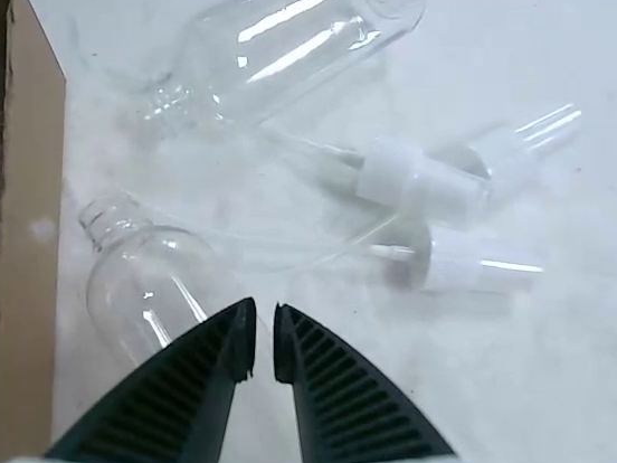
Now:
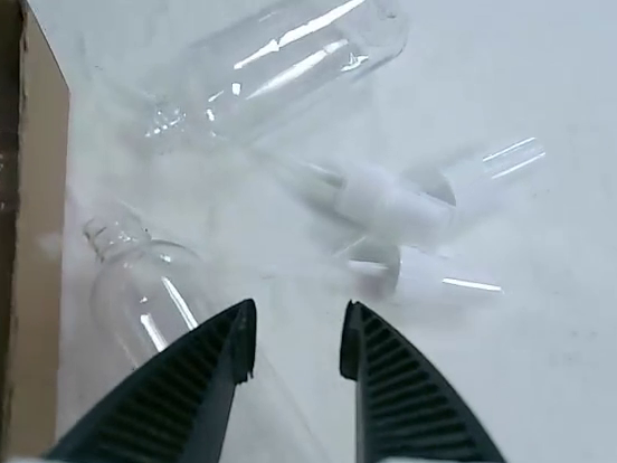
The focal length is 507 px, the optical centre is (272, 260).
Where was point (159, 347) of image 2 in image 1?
[163, 344]
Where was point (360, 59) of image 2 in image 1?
[372, 35]
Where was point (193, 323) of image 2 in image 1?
[203, 318]
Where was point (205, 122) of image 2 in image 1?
[210, 104]
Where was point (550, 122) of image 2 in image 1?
[584, 91]
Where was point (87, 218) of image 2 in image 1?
[83, 206]
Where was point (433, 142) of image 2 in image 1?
[458, 116]
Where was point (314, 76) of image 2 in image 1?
[325, 52]
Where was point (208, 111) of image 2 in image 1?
[213, 95]
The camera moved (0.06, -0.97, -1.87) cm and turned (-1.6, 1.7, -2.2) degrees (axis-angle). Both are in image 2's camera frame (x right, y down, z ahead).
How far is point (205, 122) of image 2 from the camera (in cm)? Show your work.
In image 1: (210, 104)
Lens distortion: small
Without the rotation = (210, 104) rotated by (1.6, -1.7, 2.2) degrees = (200, 85)
Parallax in y = 85 - 122 = -37 px
Pixels from centre = 85 - 260 = -175 px
Depth = (focal length × move down - pixels from centre × move ahead) / parallax = (507 × (-0.97) - (-175) × (-1.87)) / (-37) = (-491.79 - 327.25) / (-37) = -819.04 / (-37) = 22.1 cm
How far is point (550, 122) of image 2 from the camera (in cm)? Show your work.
In image 1: (584, 91)
Lens distortion: small
Without the rotation = (584, 91) rotated by (1.6, -1.7, 2.2) degrees = (573, 90)
Parallax in y = 90 - 122 = -32 px
Pixels from centre = 90 - 260 = -170 px
Depth = (focal length × move down - pixels from centre × move ahead) / parallax = (507 × (-0.97) - (-170) × (-1.87)) / (-32) = (-491.79 - 317.9) / (-32) = -809.69 / (-32) = 25.3 cm
